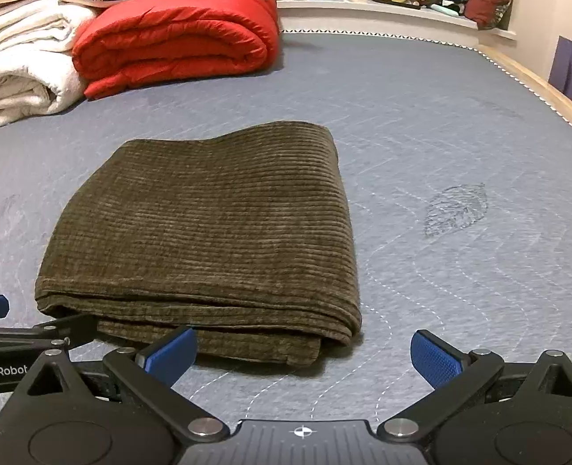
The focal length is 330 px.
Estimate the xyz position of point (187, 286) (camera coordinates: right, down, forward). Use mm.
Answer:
(-74, 39, 235)

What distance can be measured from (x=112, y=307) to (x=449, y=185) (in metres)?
0.420

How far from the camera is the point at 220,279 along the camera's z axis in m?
0.242

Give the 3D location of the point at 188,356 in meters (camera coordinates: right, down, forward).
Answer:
(-0.038, 0.047, 0.118)

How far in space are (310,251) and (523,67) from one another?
113.1cm

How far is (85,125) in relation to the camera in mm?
650

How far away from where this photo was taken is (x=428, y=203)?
38.2 centimetres

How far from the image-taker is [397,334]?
0.853 feet

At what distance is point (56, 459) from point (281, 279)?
21.4cm

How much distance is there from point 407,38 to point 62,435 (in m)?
1.391

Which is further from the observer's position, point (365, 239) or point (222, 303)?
point (365, 239)

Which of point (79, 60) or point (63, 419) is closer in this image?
point (63, 419)

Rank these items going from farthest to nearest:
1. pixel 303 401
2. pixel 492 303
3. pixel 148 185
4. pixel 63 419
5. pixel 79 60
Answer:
pixel 79 60
pixel 148 185
pixel 492 303
pixel 303 401
pixel 63 419

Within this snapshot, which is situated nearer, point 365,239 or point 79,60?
point 365,239

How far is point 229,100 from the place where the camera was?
0.648 meters

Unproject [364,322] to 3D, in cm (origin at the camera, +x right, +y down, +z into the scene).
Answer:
(6.7, 7.7, 27.2)

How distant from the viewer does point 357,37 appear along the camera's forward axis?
1.031 meters

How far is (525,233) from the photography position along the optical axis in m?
0.332

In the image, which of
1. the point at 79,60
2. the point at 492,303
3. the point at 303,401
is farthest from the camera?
the point at 79,60

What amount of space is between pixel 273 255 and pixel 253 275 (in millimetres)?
26

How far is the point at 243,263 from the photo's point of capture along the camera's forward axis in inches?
10.49

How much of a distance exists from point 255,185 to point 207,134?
270 mm

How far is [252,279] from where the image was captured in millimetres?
247
